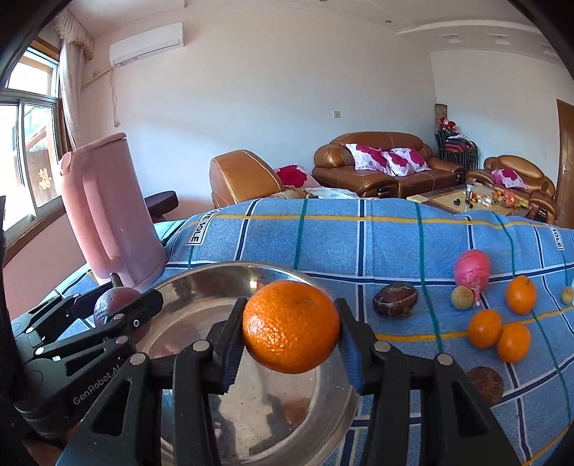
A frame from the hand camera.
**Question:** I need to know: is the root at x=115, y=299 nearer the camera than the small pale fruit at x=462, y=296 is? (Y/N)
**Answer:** Y

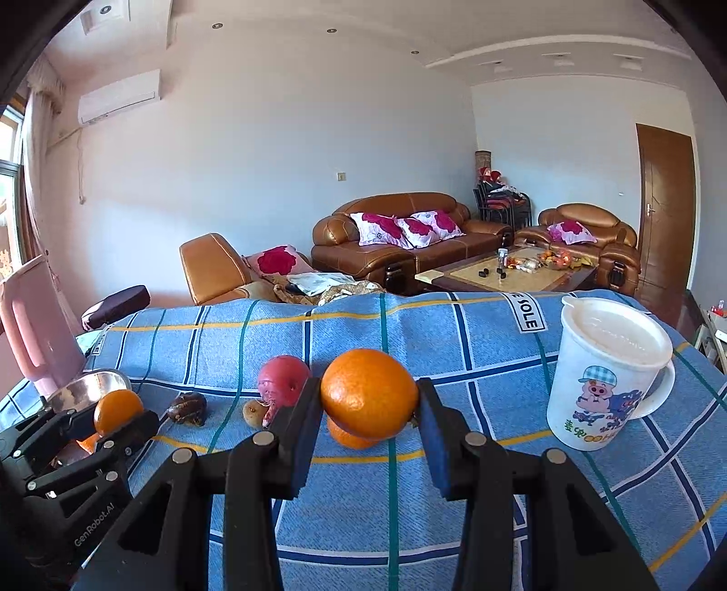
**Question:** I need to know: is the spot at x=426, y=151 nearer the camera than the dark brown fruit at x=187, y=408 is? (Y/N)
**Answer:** N

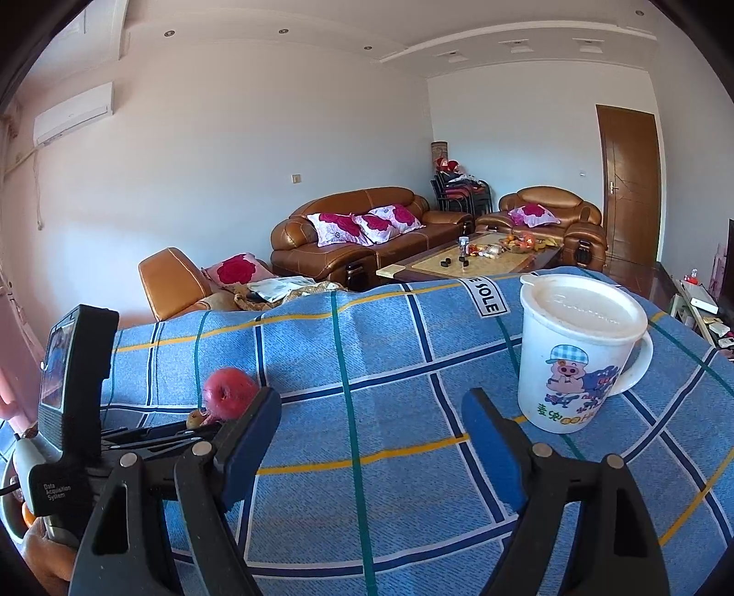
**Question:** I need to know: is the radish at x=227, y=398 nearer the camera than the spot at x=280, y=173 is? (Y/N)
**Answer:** Y

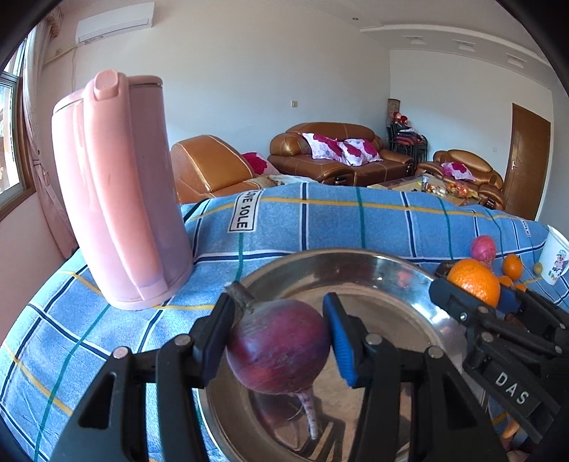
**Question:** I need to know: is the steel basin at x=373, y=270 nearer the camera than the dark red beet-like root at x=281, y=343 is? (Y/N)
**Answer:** N

